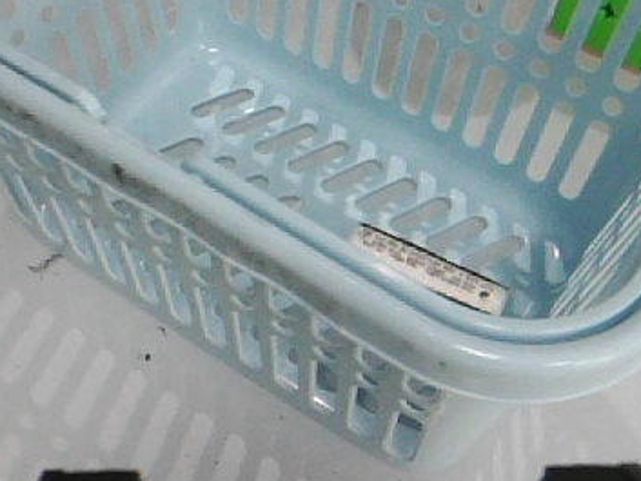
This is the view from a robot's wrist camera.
Query: Out of the point at column 264, row 60 and the point at column 35, row 46, which one is the farther away?
Result: the point at column 264, row 60
Query: What's the camera depth reading for the point at column 206, row 343?
Result: 41.5cm
Query: whether the point at column 169, row 209 is farther from the viewer than the point at column 13, row 374
Result: no
Query: how far away is the point at column 262, row 416 from the camera in this shot
Result: 41.4cm
Query: I'm wondering how far the point at column 264, row 60 is from the point at column 540, row 135.
Result: 16.7cm
